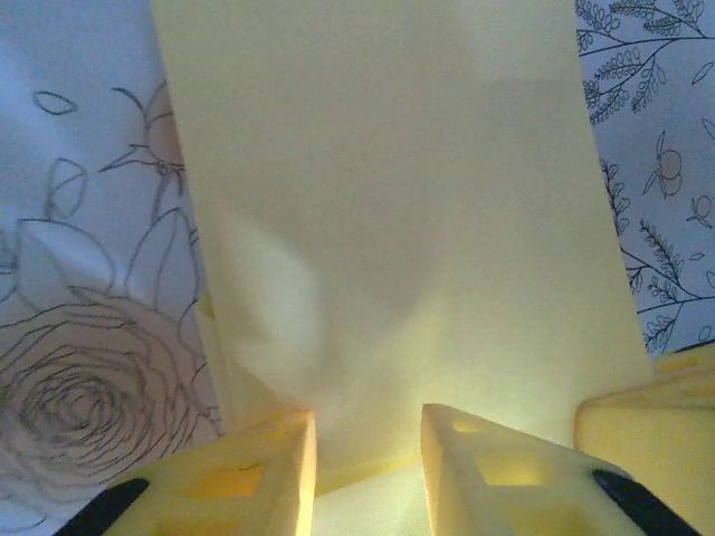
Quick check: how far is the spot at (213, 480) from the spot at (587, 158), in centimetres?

They're about 11.6 centimetres apart.

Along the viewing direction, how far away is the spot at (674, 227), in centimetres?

It's 13.2 centimetres away.

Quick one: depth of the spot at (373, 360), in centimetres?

I'd estimate 9.8 centimetres.

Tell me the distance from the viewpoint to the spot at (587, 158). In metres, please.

It's 0.116 metres away.

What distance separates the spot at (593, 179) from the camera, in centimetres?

Roughly 11.8 centimetres.

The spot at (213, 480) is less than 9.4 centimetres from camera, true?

Yes

